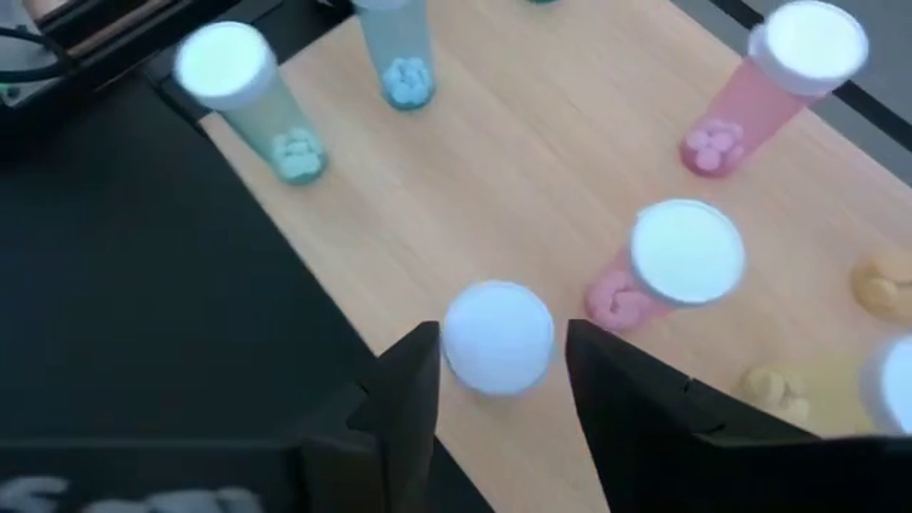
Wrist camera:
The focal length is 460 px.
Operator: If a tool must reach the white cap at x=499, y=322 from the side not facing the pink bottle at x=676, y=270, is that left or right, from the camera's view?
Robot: Left.
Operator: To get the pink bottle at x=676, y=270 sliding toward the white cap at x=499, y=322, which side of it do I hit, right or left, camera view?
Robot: Right.
